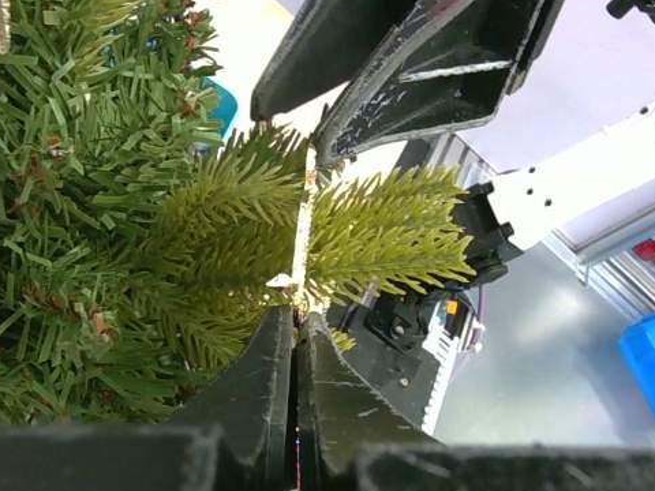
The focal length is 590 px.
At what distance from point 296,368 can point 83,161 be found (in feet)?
0.23

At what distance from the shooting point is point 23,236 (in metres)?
0.12

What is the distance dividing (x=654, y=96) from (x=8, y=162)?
828mm

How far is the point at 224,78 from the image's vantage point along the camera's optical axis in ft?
2.24

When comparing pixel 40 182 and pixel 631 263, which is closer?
pixel 40 182

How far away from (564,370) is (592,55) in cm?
40.6

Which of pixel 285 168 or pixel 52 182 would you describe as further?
pixel 285 168

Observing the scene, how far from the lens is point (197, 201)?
0.594ft

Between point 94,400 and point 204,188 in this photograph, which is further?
point 204,188

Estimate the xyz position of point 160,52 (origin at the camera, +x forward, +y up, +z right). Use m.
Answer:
(0.195, 0.065, -0.056)

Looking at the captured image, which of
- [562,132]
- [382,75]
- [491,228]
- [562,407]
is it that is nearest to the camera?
[382,75]

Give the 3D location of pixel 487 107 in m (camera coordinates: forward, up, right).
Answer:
(0.223, 0.051, 0.059)

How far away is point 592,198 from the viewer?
0.55 meters

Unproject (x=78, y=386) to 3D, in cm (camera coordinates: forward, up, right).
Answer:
(14.5, -3.6, -6.3)

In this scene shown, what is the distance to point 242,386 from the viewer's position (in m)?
0.09

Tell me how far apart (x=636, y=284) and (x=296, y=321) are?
101.4cm

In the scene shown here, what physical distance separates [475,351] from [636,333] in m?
0.29

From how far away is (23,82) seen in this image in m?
0.12

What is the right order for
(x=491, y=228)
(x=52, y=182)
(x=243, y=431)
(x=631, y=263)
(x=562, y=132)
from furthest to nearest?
(x=631, y=263) → (x=562, y=132) → (x=491, y=228) → (x=52, y=182) → (x=243, y=431)

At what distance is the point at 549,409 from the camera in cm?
72.9

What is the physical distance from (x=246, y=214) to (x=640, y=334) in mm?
814

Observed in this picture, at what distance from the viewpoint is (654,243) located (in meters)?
1.04

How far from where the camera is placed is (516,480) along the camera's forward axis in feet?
0.11
